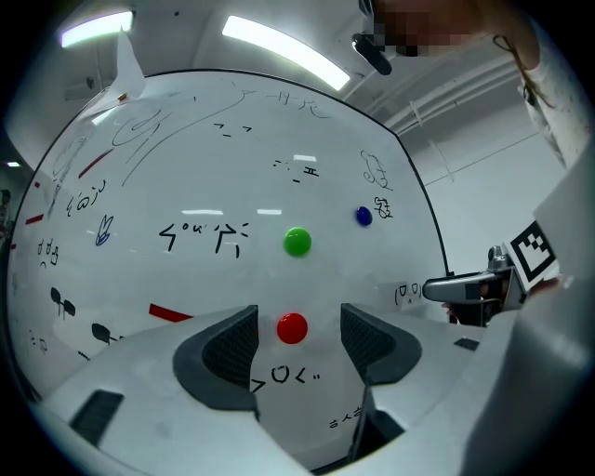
The surface at [321, 125] is how far from the camera?
A: 250 mm
B: 468 mm
C: 133 mm
D: 71 mm
-> A
is the round red magnet located at [292, 328] further away than 80 mm from cam
A: No
B: Yes
-> B
What's the camera's distance to the surface at [205, 182]?
A: 256 mm
B: 136 mm
-> B
The surface at [302, 112] closer than the surface at [306, 159]?
A: Yes
B: No
-> B
From the camera, how far is the surface at [276, 222]?
A: 152 mm
B: 81 mm
C: 287 mm
D: 43 mm
-> A
Is the surface at [180, 271] or the surface at [272, 201] the nearer one?
A: the surface at [180, 271]
B: the surface at [272, 201]
-> A
What's the as-the-crow-flies distance from the round red magnet located at [292, 328] to the surface at [302, 112]?
A: 379 mm
B: 176 mm
-> A
